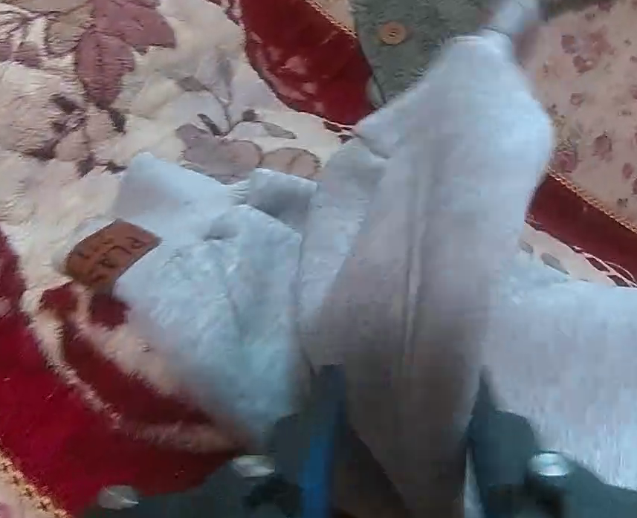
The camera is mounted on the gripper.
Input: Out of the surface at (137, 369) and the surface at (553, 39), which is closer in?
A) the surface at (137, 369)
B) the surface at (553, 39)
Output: A)
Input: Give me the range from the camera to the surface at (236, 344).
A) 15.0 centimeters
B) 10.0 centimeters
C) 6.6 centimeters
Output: A)
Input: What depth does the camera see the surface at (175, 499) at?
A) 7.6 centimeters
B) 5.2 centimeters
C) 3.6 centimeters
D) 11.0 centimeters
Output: A)
